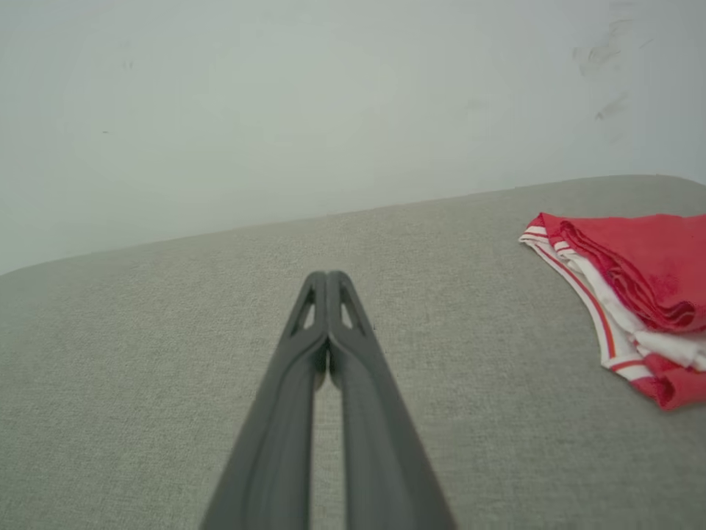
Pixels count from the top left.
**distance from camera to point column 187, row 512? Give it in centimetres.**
~19 cm

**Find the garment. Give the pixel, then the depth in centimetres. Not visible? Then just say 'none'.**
column 680, row 295, 21 cm

